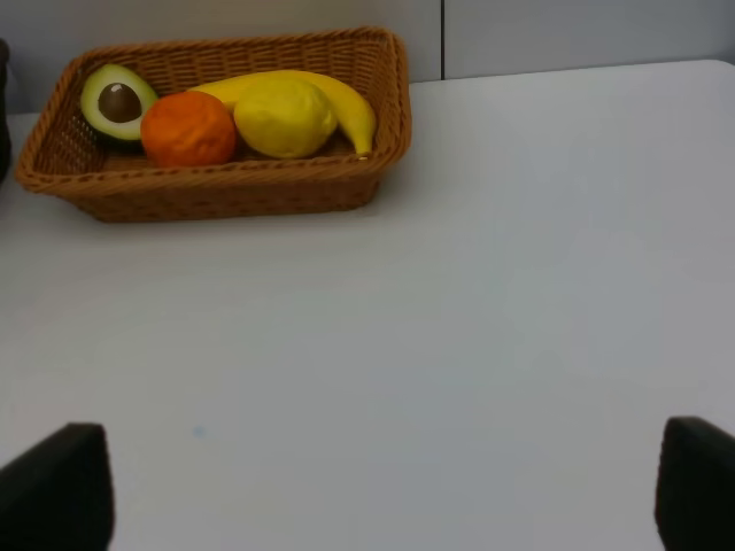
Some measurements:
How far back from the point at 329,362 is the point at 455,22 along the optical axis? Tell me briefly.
It's 17.2 centimeters farther away.
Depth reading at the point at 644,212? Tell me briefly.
Around 52.6 centimeters.
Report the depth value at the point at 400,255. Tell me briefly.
51.8 centimeters or so.
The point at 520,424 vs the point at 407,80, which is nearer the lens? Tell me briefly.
I'd say the point at 520,424.
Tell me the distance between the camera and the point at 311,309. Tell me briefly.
Close to 48.9 centimeters.
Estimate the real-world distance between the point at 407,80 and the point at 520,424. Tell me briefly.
29.3 centimeters
